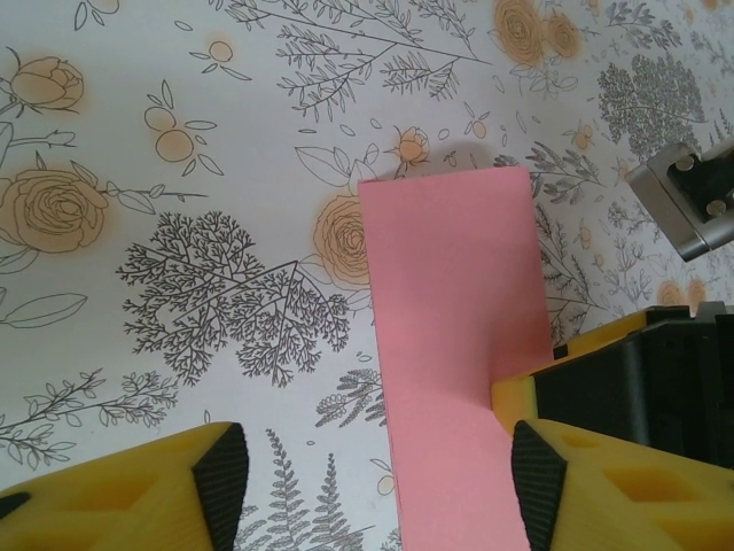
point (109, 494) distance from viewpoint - 7.0 cm.
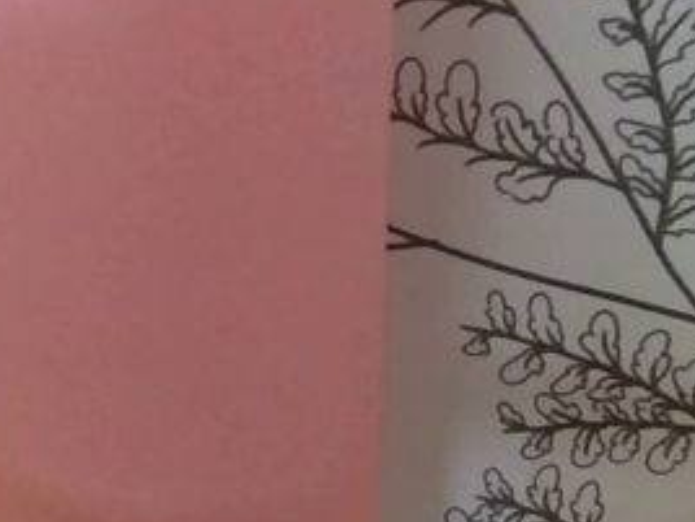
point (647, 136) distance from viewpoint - 7.3 cm.
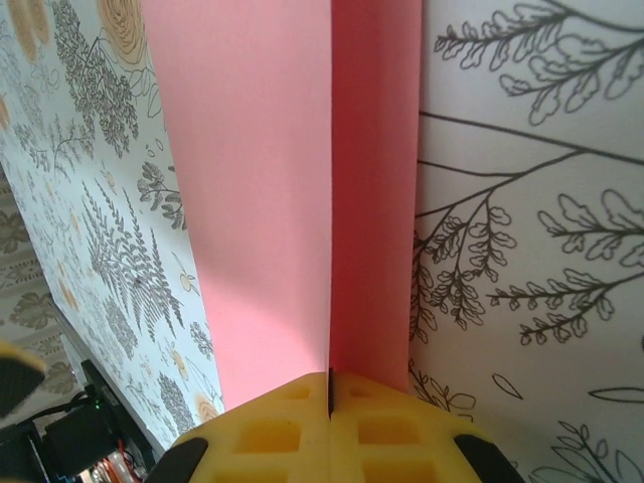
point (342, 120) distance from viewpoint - 7.3 cm.
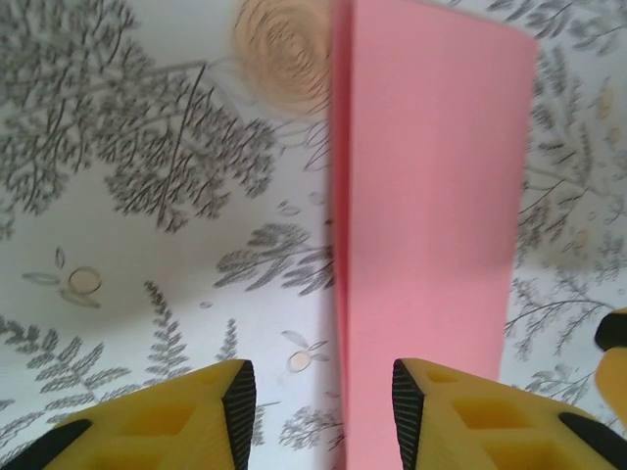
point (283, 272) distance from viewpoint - 12.7 cm.
